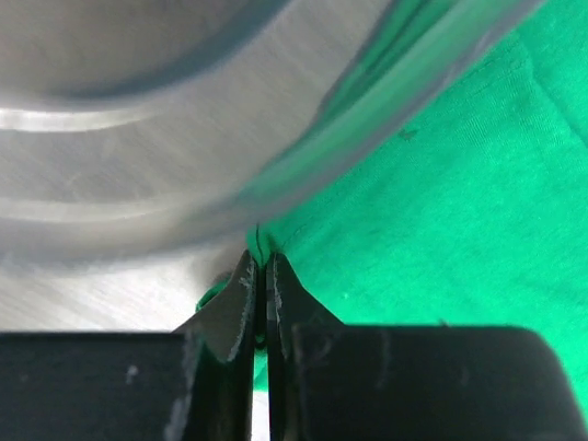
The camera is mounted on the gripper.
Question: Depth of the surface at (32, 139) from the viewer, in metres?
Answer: 0.121m

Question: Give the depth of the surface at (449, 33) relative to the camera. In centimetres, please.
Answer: 12.6cm

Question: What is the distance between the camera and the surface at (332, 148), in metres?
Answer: 0.138m

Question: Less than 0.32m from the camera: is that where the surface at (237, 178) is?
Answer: yes

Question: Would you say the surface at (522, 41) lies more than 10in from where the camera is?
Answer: no

